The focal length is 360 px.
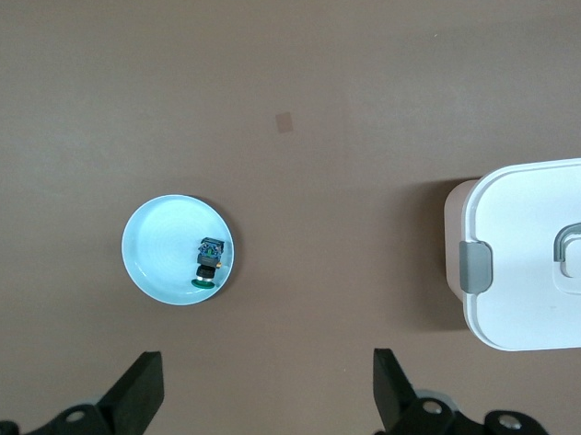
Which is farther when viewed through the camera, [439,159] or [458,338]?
[458,338]

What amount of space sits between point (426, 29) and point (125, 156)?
509 millimetres

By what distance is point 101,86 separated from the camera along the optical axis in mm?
565

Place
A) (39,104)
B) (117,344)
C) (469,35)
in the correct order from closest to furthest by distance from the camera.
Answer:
1. (469,35)
2. (39,104)
3. (117,344)

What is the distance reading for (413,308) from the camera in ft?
1.951

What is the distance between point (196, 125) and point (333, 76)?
0.227 metres

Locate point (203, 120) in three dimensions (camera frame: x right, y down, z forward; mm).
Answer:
(-137, -154, 566)

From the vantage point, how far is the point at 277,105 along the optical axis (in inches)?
21.97

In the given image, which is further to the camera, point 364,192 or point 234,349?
point 234,349

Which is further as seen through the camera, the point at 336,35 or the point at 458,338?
the point at 458,338

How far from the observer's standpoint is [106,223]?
59.5 centimetres

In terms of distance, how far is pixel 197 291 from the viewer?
0.598 metres

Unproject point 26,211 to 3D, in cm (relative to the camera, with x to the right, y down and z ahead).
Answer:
(-44.4, -0.9, 59.7)

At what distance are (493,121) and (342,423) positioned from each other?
569 millimetres

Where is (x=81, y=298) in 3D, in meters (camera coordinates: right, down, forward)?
(-0.363, 0.141, 0.615)

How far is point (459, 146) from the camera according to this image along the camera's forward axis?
55.5cm

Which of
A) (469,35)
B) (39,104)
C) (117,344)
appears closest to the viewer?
(469,35)

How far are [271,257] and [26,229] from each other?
41.9 cm

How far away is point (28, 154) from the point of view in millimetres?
584

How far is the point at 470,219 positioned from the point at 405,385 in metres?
0.358

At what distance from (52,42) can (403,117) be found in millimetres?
559

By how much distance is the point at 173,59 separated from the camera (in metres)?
0.555

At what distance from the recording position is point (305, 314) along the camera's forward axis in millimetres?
604
